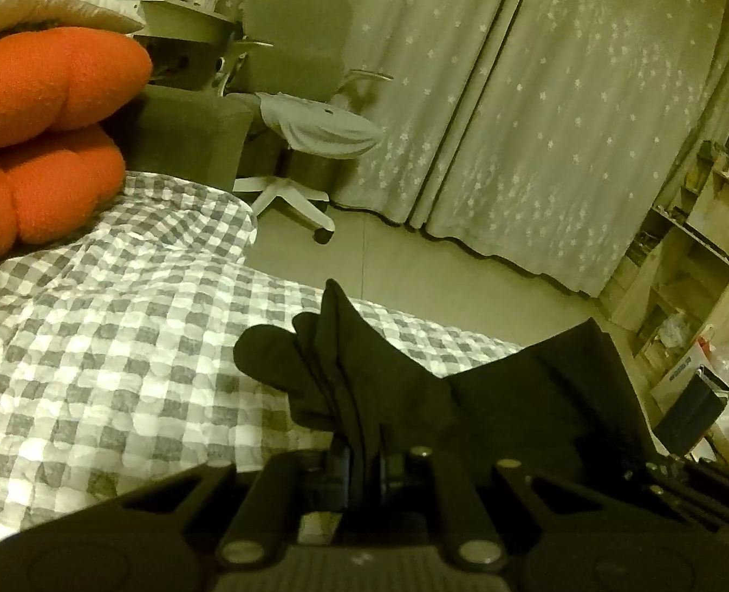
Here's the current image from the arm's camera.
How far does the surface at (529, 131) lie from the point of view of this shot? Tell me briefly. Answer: The camera is separated from the surface at (529, 131) by 1664mm.
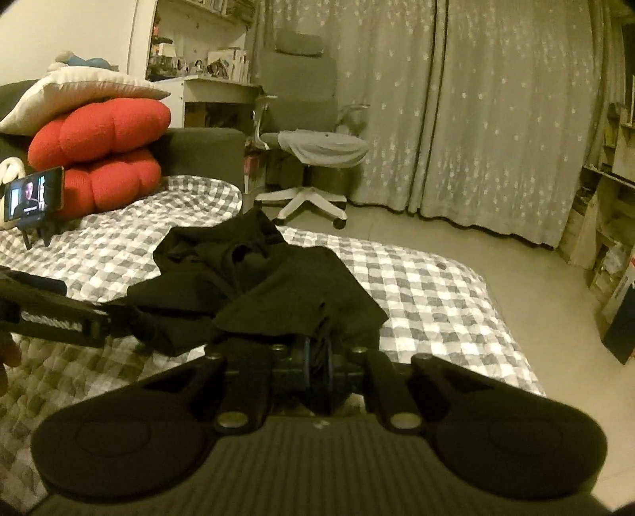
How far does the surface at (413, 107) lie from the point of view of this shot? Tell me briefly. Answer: The camera is separated from the surface at (413, 107) by 1557mm.
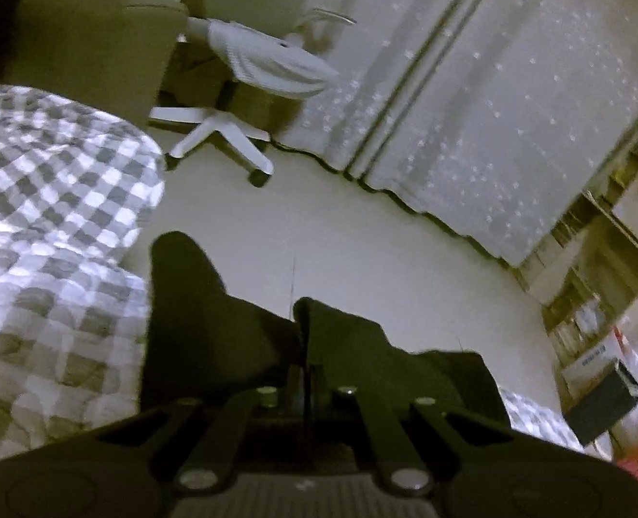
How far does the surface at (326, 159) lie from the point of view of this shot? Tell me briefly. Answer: The camera is separated from the surface at (326, 159) by 1625mm.
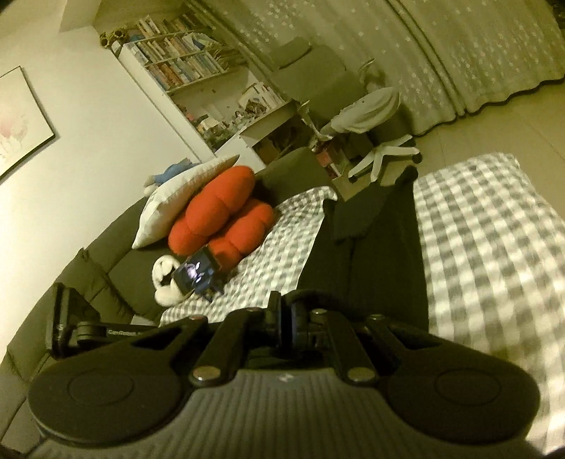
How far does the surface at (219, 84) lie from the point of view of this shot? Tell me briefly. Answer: The camera is separated from the surface at (219, 84) by 1835mm.
